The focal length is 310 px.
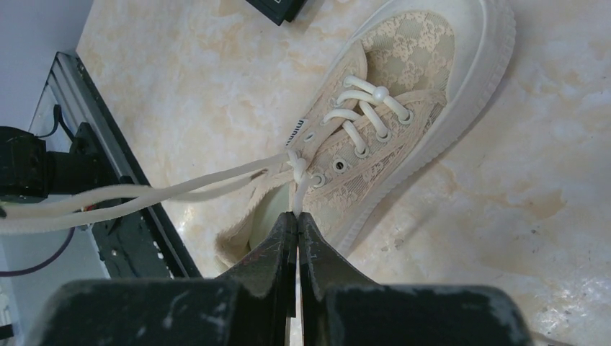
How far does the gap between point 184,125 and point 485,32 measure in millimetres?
325

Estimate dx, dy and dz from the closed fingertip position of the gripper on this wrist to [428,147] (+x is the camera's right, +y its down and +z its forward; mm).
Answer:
(78, -37, 39)

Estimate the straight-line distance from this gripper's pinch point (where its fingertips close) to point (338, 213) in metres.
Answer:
0.054

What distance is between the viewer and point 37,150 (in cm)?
40.0

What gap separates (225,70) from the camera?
34.3cm

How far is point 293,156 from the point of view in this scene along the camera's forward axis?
7.51 inches

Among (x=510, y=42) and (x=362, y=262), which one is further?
(x=362, y=262)

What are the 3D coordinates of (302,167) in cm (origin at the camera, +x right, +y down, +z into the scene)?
(-0.2, -0.5, 18.7)

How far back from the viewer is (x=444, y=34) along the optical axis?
174 millimetres

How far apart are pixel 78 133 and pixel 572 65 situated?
0.639 metres

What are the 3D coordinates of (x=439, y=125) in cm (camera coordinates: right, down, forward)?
(7.7, -2.9, 17.9)

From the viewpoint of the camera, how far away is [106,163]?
468mm

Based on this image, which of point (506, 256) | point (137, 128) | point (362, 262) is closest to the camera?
point (506, 256)

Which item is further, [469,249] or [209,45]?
[209,45]

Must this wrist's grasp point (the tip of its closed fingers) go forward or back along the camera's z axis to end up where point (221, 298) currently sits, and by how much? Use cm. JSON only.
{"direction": "back", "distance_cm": 11.6}

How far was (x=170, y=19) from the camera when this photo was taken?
0.405 metres

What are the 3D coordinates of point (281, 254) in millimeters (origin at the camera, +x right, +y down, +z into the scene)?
(-7, 23, 91)

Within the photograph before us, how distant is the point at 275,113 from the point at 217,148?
86 millimetres

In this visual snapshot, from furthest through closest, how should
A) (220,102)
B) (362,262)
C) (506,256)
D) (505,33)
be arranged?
(220,102), (362,262), (506,256), (505,33)

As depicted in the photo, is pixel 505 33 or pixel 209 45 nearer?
pixel 505 33

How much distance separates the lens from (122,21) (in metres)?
0.475

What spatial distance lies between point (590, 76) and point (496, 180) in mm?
75

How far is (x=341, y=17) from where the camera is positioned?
0.266 meters

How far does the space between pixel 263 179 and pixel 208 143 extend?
0.175m

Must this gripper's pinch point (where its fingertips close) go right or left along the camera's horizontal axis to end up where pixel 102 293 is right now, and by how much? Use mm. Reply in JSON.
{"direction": "left", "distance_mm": 17}

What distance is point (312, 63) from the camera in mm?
280

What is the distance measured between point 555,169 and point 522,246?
0.164 ft
